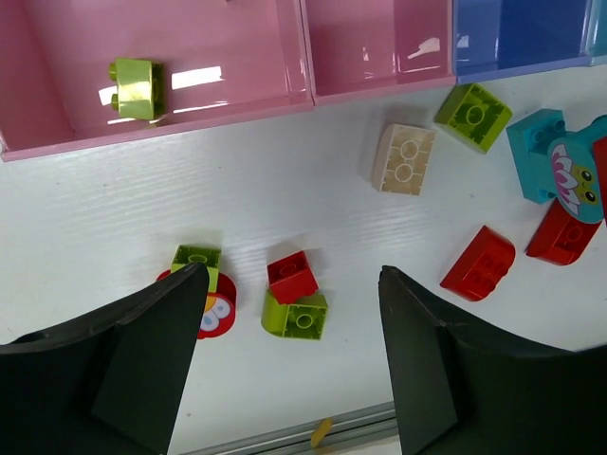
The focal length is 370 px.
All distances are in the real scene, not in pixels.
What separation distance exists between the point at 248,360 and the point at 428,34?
0.277 m

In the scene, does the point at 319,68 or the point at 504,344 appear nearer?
the point at 504,344

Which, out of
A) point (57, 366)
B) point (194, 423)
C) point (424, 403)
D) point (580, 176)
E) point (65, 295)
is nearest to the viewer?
point (57, 366)

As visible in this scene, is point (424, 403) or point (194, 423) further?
point (194, 423)

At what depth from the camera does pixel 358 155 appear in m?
0.271

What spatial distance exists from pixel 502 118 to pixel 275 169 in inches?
6.37

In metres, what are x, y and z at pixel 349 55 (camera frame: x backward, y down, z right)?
(-0.244, -0.116, 0.030)

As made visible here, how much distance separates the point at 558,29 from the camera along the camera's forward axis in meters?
0.207

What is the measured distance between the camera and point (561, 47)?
206 mm

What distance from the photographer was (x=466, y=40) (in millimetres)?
250

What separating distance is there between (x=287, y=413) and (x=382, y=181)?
23.9 centimetres

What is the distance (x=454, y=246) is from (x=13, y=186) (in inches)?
12.96

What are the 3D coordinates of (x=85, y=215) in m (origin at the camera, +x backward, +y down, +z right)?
(-0.259, -0.011, -0.152)

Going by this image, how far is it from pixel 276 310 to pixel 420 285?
18.4 centimetres

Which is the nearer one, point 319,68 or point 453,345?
point 453,345

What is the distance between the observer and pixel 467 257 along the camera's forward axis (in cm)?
30.9

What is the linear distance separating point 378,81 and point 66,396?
0.236 m

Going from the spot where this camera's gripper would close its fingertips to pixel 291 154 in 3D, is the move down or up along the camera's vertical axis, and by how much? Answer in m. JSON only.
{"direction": "up", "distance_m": 0.071}

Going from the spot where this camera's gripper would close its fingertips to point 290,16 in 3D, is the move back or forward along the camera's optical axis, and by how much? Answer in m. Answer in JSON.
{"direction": "forward", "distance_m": 0.035}

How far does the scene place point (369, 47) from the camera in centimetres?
24.4

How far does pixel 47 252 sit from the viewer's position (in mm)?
264

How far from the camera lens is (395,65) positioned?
24.9cm

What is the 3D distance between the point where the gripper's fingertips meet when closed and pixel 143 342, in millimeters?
67

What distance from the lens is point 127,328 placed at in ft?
0.278

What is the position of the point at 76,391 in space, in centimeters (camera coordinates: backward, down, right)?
(-6.6, 2.9, -4.1)

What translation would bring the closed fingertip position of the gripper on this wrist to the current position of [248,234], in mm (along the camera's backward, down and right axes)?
(-132, -14, -36)

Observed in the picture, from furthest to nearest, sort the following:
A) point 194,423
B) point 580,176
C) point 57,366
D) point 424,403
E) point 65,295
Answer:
1. point 194,423
2. point 65,295
3. point 580,176
4. point 424,403
5. point 57,366
